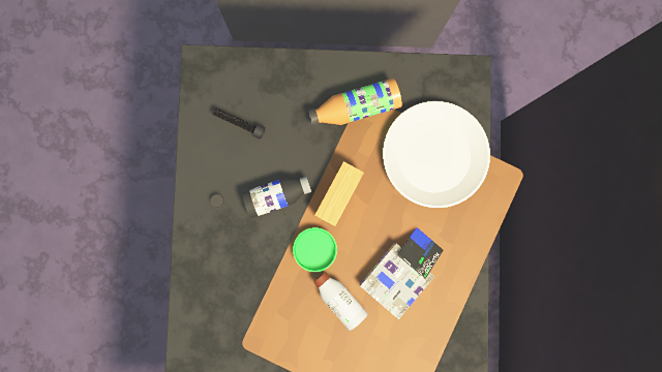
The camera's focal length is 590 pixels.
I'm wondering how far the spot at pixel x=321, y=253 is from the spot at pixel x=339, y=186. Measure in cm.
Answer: approximately 13 centimetres
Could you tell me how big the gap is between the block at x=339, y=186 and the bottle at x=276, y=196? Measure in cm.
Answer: approximately 3 centimetres
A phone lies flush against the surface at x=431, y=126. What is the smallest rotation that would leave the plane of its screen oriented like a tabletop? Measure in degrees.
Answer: approximately 0 degrees
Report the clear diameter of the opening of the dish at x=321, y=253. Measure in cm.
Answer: approximately 8 centimetres
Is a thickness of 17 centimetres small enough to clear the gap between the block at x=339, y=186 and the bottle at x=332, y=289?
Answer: nope
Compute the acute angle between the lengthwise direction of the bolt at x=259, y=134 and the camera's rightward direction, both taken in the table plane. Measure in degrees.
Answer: approximately 25 degrees
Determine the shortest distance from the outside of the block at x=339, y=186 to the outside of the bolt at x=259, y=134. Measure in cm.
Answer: approximately 16 centimetres
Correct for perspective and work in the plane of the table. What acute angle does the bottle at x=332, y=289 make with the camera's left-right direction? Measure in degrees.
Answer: approximately 49 degrees
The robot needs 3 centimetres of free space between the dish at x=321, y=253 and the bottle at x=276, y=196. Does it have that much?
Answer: yep
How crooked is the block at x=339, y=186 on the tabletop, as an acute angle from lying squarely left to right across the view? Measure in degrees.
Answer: approximately 62 degrees
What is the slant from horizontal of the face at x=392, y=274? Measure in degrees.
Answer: approximately 0 degrees
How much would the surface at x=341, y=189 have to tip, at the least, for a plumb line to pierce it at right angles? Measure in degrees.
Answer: approximately 0 degrees
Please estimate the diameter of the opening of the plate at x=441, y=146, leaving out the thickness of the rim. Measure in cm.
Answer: approximately 19 centimetres
